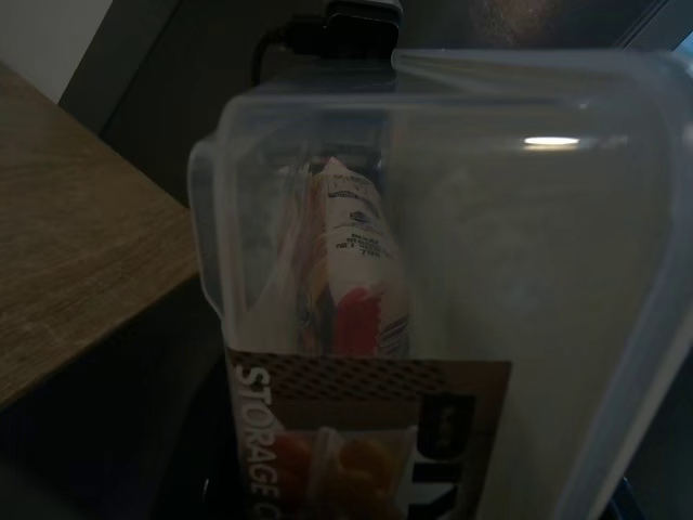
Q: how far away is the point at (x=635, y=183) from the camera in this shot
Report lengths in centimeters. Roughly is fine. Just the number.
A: 10
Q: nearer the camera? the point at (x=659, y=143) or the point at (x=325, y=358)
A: point at (x=325, y=358)
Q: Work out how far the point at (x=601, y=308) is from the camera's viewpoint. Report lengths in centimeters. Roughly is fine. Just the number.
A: 10
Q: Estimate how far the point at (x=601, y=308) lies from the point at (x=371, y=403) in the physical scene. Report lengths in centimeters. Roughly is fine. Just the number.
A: 6
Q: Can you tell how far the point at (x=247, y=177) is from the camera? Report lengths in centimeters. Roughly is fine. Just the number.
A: 9
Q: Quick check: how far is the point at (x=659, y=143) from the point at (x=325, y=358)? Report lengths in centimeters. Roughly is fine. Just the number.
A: 12
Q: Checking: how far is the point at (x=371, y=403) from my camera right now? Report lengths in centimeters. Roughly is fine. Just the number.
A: 7
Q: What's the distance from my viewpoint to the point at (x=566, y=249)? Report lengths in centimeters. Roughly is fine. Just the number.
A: 9
